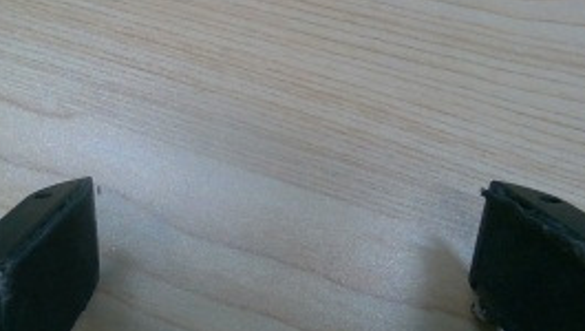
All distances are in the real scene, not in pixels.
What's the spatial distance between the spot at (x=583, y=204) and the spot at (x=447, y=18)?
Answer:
Around 6.2 centimeters.
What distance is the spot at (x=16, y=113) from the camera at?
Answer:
Around 11.5 centimeters.
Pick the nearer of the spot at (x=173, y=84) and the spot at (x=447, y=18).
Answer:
The spot at (x=173, y=84).
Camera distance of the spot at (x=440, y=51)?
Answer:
Around 13.8 centimeters.
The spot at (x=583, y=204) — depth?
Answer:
Around 11.8 centimeters.
